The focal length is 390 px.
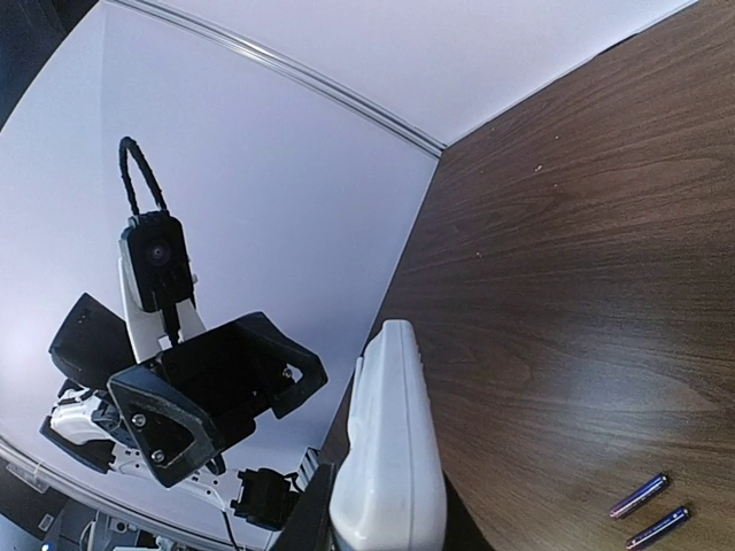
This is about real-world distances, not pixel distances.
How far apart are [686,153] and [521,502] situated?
32.6 centimetres

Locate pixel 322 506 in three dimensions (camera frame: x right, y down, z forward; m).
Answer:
(-0.011, 0.049, 0.071)

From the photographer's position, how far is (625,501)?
7.18 inches

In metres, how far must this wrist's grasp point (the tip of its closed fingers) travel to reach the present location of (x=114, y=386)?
0.15

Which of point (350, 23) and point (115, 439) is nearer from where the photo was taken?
point (115, 439)

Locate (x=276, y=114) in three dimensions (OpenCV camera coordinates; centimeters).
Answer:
(-21.0, -34.5, 78.1)

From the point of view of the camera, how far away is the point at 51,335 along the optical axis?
1.902 ft

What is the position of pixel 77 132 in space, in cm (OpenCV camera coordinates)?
(-62.4, -29.7, 62.0)

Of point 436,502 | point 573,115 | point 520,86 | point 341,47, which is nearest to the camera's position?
point 436,502

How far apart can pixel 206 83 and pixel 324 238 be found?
0.44 meters

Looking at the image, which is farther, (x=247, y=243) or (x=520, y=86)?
(x=247, y=243)

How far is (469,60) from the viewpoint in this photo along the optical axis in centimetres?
59.0

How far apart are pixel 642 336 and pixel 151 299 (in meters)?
0.33

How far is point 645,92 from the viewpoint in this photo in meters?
0.31

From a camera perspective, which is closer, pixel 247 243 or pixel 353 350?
pixel 247 243

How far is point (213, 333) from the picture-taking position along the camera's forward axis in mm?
212

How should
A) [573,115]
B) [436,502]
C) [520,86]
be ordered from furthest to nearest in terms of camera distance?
[520,86]
[573,115]
[436,502]

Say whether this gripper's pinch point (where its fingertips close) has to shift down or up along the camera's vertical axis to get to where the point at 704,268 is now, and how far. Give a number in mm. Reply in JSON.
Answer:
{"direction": "up", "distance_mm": 58}

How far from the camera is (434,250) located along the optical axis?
64.6 centimetres

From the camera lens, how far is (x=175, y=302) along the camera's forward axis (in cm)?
20.2

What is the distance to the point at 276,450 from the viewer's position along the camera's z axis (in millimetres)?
718

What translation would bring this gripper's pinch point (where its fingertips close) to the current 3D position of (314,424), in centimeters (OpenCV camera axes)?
(-12.1, 25.0, 65.0)

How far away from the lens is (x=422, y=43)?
1.961ft

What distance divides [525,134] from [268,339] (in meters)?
0.50

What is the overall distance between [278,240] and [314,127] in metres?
0.26

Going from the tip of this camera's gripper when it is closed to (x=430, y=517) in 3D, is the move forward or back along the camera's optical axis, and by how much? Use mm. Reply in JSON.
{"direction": "back", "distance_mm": 34}

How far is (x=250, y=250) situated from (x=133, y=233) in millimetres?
575
